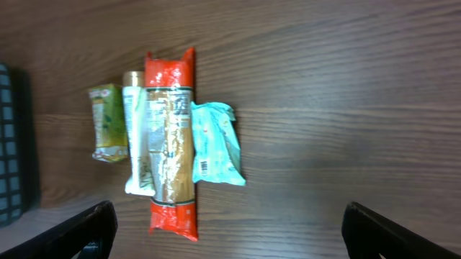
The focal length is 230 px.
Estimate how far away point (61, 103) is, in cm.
49.9
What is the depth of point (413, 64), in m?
0.29
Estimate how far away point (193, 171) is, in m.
0.37
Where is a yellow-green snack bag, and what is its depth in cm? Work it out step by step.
Location: (111, 152)
Edges: (106, 84), (111, 162)
Apparent span = sqrt((111 - 106)**2 + (162 - 84)**2) = 78 px
Real span ~ 13.3 cm
Depth = focal length * real span / apparent span = 230 * 13.3 / 78 = 39.2 cm
